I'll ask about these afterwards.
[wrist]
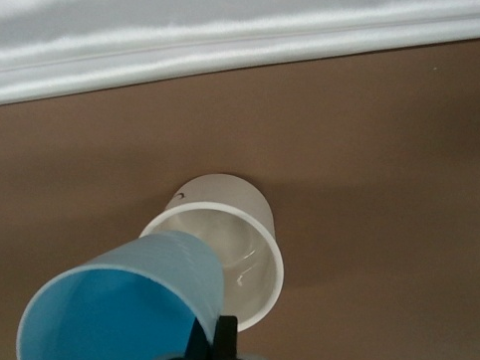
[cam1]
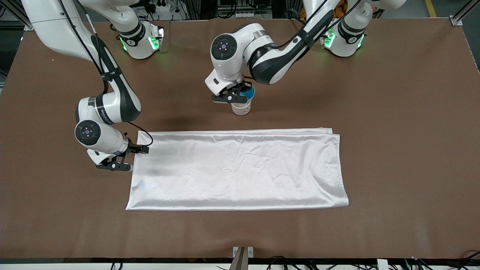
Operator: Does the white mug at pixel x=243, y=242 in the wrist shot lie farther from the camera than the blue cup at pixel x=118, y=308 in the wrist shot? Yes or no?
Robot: Yes
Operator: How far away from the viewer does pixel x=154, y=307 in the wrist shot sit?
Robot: 21.1 centimetres
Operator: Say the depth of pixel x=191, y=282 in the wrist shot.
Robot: 14.9 centimetres
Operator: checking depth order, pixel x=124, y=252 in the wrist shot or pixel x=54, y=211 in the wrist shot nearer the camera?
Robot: Pixel x=124, y=252 in the wrist shot
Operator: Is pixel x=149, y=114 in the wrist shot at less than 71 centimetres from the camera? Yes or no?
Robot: Yes
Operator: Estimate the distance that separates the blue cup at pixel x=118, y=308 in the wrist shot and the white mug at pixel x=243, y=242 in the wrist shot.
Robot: 13.5 centimetres
